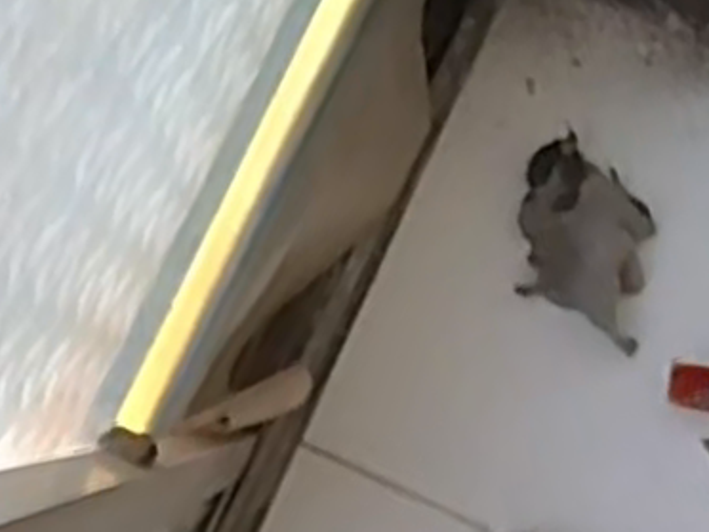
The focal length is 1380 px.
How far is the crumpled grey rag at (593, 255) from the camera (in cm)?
129.6
